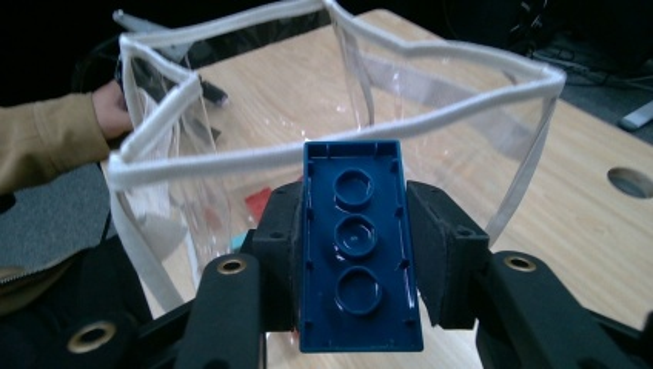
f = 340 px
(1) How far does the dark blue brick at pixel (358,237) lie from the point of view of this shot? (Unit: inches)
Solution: 3.7 in or so.
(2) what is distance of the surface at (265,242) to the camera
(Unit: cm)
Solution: Roughly 7.2 cm from the viewpoint.
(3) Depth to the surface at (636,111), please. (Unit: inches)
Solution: Depth: 54.1 in.
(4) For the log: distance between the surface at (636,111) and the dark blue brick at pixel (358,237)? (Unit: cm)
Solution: Roughly 183.5 cm.
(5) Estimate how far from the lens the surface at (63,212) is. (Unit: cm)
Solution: Somewhere near 118.9 cm.
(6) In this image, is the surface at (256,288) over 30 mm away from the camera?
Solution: yes
